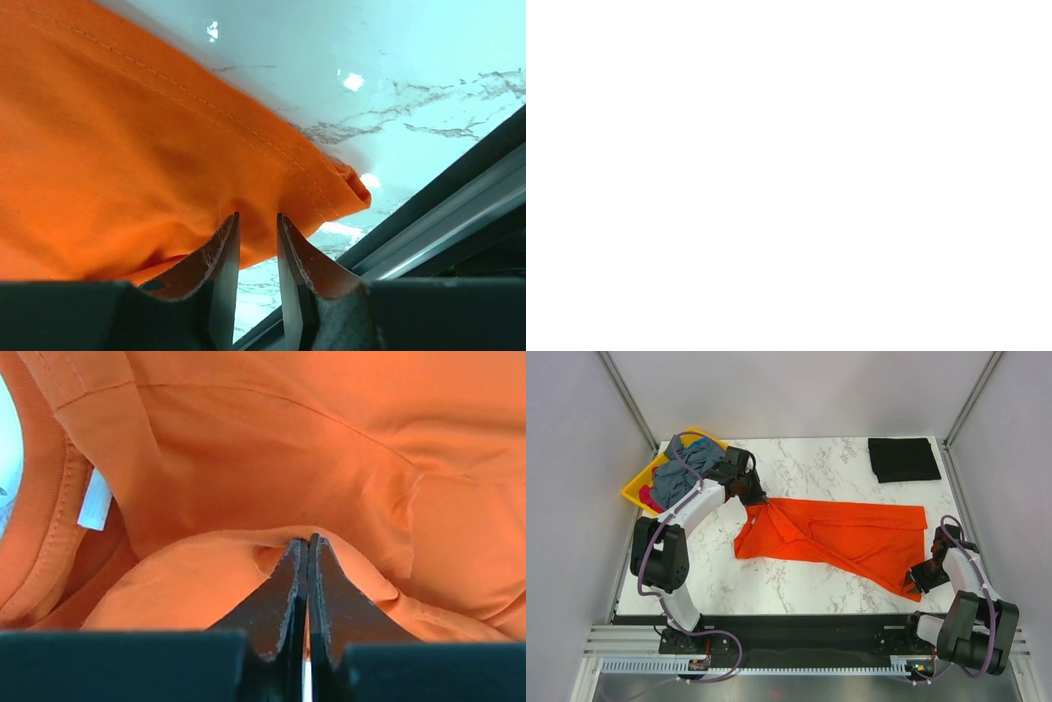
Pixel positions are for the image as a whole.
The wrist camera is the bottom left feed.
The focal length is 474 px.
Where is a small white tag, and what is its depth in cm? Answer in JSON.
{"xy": [93, 500], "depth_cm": 19.6}
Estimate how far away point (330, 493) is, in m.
0.276
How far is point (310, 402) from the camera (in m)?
0.245
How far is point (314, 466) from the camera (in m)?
0.263
